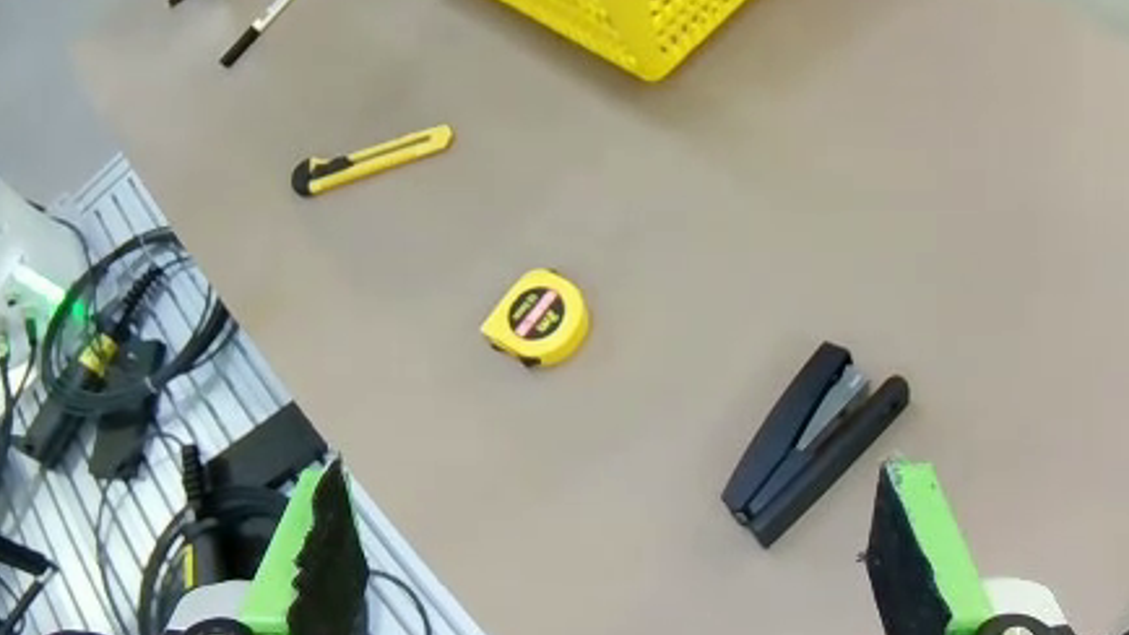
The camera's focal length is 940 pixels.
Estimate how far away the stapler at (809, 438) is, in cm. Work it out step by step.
True size ≈ 5.1 cm
Edges: (775, 407), (842, 469)
Size in pixels = √((842 - 775)² + (469 - 407)²) = 91 px
Depth = focal length × true size / size in pixels = 940 × 5.1 / 91 = 52.7 cm
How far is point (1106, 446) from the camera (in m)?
0.472
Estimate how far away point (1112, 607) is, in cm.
42.1
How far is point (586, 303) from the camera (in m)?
0.625
